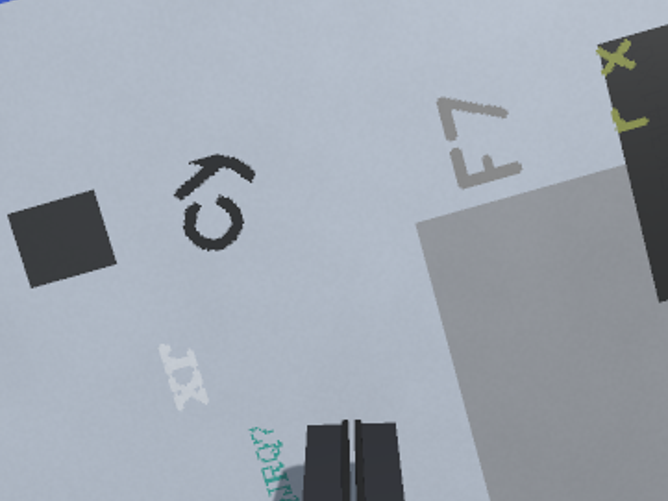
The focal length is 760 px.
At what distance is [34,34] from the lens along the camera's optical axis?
0.120 meters

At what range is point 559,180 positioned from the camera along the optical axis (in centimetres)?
11.5

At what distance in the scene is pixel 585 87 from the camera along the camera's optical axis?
0.378 feet

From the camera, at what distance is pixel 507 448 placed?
0.381 feet

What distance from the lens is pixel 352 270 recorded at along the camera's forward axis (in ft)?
0.385

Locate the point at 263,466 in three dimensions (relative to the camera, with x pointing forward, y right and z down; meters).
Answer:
(0.118, -0.011, 0.034)

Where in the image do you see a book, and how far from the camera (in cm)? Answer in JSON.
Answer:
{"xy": [419, 235], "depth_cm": 11.7}

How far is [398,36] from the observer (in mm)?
117

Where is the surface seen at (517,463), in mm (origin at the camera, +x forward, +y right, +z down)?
(116, 29, 34)

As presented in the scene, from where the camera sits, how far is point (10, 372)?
0.120m

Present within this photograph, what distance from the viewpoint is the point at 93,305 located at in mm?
120
